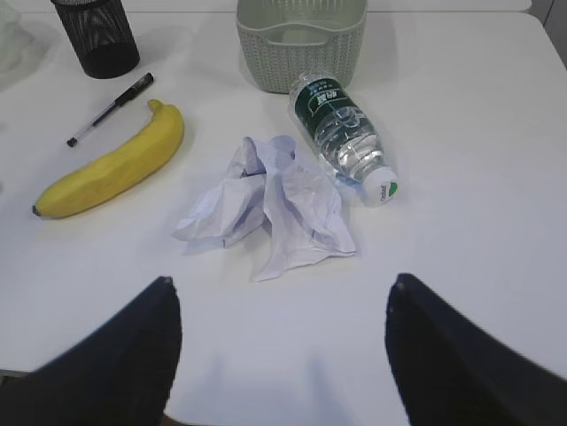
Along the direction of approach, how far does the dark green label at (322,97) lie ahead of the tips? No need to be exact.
Roughly 36 centimeters
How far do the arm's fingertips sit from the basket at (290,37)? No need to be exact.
Roughly 41 centimeters
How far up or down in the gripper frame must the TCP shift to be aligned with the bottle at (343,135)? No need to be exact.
Down by 5 centimeters
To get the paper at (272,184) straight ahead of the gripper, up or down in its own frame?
Down
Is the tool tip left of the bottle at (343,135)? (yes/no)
Yes
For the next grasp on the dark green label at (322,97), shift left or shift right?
Right
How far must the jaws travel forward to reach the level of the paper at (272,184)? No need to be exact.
Roughly 24 centimeters
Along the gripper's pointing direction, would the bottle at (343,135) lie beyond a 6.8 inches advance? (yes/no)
Yes
